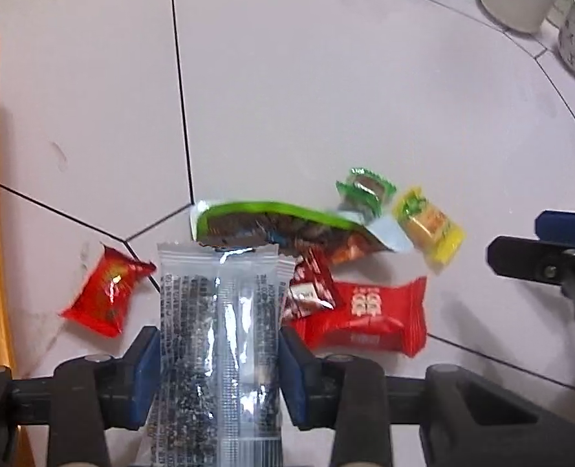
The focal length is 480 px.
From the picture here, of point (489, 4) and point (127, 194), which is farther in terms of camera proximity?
point (489, 4)

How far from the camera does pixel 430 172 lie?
12.53 inches

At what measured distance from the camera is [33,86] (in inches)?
11.51

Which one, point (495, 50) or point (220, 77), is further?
point (495, 50)

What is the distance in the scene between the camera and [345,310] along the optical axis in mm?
223

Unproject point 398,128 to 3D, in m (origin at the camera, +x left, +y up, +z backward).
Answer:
(-0.081, 0.074, -0.335)

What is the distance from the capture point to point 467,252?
29.0cm

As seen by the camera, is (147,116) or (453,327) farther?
(147,116)

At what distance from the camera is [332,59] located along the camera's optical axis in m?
0.362

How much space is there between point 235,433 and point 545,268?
15.5cm

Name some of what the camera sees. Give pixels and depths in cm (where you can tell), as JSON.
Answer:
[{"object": "green sweet", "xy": [366, 189], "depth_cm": 26.4}, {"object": "red candy", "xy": [107, 290], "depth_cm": 20.9}, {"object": "small dark red wrapper", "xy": [311, 286], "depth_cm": 22.7}, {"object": "yellow sweet", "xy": [431, 228], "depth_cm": 27.6}, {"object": "green-rimmed pouch", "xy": [279, 231]}, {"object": "red packet", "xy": [363, 315], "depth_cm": 22.0}]

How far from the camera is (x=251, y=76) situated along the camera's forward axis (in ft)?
1.095

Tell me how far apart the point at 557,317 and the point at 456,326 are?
83 mm

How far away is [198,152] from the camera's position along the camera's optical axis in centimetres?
28.8

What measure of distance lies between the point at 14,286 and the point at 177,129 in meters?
0.140

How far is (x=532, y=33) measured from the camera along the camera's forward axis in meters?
0.471

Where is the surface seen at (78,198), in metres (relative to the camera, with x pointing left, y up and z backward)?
(0.118, 0.019, -0.255)

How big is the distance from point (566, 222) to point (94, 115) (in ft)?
0.952
